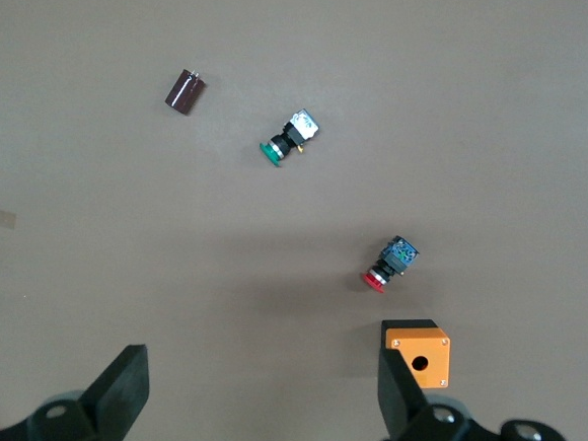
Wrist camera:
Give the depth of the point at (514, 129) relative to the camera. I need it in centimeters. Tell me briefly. Roughly 53.3cm from the viewpoint.
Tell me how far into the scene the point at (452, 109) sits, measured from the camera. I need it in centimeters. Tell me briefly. Depth: 52.9cm.
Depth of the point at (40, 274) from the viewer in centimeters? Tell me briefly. Estimated at 56.8cm.
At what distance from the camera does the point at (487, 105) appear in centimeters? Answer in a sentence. It's roughly 52.8cm from the lens.
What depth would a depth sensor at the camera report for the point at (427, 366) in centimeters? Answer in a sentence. It's 51.8cm away.
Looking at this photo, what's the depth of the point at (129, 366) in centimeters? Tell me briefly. Somewhere near 13.3cm.
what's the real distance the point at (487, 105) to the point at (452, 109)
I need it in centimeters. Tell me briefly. Straight line: 4.7cm.
